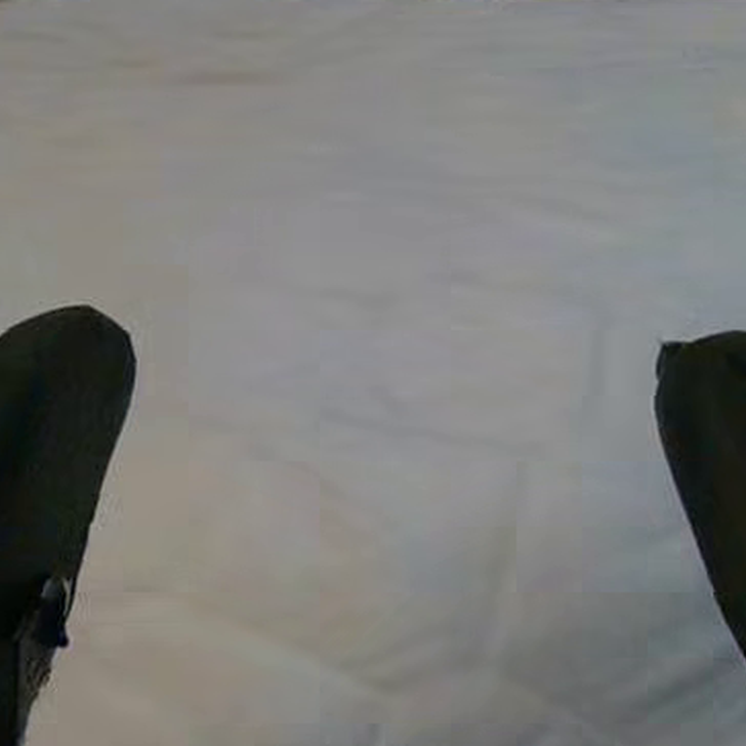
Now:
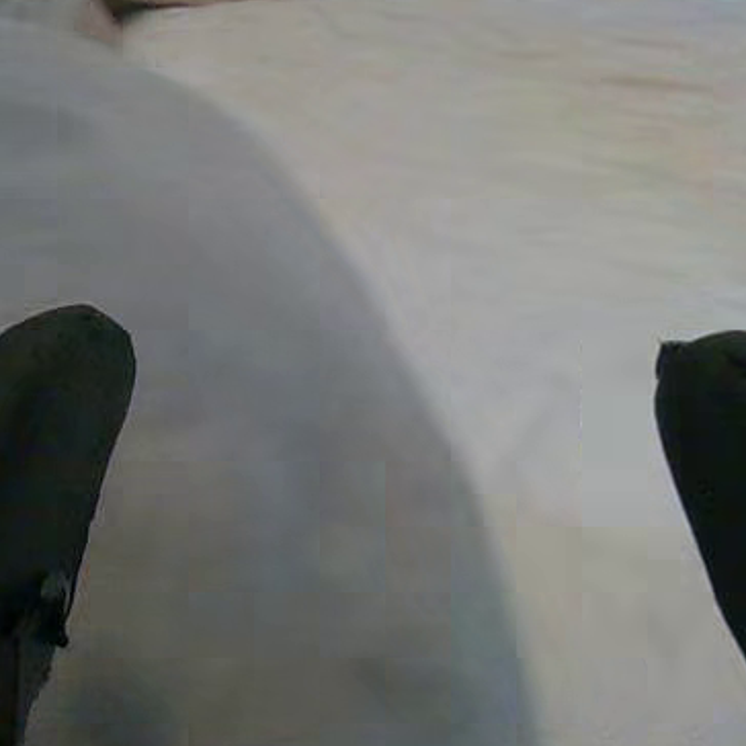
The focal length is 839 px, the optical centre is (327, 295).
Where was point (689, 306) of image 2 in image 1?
[174, 312]
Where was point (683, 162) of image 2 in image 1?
[229, 157]
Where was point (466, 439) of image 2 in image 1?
out of view
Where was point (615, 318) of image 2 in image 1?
hidden
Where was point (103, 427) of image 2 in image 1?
on the gripper
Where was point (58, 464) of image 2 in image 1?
on the gripper
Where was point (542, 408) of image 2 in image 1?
out of view
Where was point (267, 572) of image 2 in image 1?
out of view
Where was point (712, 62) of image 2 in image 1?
[298, 45]
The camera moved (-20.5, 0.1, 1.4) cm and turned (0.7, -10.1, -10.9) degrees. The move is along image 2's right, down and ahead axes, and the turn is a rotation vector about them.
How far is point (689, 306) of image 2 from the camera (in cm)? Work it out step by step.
In image 1: (174, 312)
Lens distortion: small
Corrected for the turn = (174, 312) rotated by (-0.7, 10.1, 10.9) degrees = (321, 307)
Parallax in x = 321 - 689 = -368 px
Pixels from centre = 321 - 327 = -6 px
Depth = (focal length · move right - pixels from centre · move ahead) / parallax = (839 · (-20.5) - (-6) · 1.4) / (-368) = (-17199.5 - (-8.4)) / (-368) = -17191.1 / (-368) = 46.7 cm
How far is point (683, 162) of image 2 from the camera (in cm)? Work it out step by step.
In image 1: (229, 157)
Lens distortion: small
Corrected for the turn = (229, 157) rotated by (-0.7, 10.1, 10.9) degrees = (403, 166)
Parallax in x = 403 - 683 = -280 px
Pixels from centre = 403 - 327 = 76 px
Depth = (focal length · move right - pixels from centre · move ahead) / parallax = (839 · (-20.5) - 76 · 1.4) / (-280) = (-17199.5 - 106.4) / (-280) = -17305.9 / (-280) = 61.8 cm
